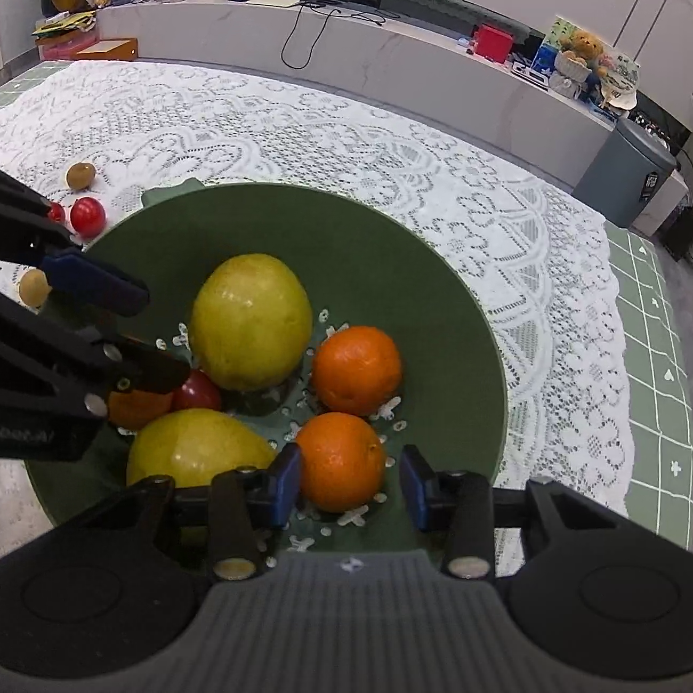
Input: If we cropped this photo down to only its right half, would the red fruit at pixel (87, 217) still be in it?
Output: no
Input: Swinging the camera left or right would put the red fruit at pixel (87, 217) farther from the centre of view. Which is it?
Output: right
